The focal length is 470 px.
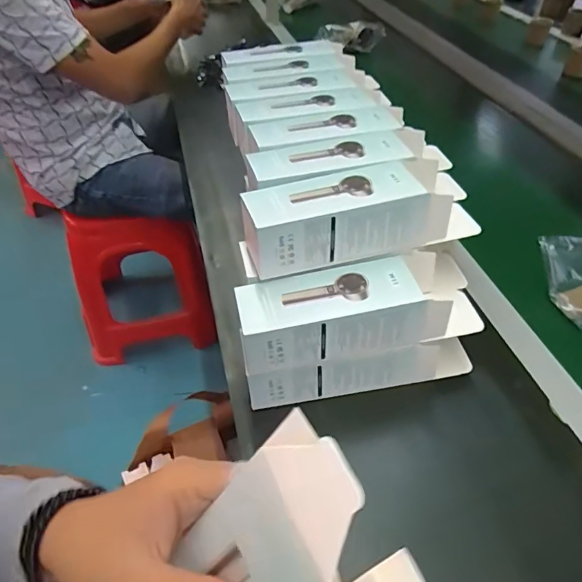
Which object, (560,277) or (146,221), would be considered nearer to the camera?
(560,277)

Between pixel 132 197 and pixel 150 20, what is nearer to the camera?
pixel 132 197

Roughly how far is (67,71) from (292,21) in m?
0.794

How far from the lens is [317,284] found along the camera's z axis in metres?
0.428

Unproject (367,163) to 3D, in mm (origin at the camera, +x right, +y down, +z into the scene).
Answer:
(75, -124, 456)

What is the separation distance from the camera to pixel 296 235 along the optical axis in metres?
0.401

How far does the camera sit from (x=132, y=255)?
1.616 meters

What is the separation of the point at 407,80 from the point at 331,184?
1030mm

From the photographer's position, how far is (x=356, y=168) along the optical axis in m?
0.449

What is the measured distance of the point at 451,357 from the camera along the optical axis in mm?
479

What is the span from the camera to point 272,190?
1.395ft

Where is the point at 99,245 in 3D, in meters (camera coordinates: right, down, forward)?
(-0.488, -0.116, 1.194)

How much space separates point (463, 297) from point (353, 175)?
172 millimetres

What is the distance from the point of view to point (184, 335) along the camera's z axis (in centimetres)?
135.6

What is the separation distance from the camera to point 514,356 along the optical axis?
502 millimetres

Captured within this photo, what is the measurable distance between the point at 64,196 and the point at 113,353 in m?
0.514

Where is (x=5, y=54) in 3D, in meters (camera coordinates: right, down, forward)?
(-0.524, -0.434, 0.857)

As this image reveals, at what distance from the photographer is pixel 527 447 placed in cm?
43.3

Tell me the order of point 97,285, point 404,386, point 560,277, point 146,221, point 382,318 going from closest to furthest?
1. point 382,318
2. point 404,386
3. point 560,277
4. point 146,221
5. point 97,285

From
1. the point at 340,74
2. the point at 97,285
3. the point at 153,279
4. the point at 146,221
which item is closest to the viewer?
the point at 340,74

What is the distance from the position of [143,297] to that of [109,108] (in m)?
0.726

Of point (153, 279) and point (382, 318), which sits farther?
point (153, 279)

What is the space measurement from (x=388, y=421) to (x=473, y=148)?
1311 millimetres
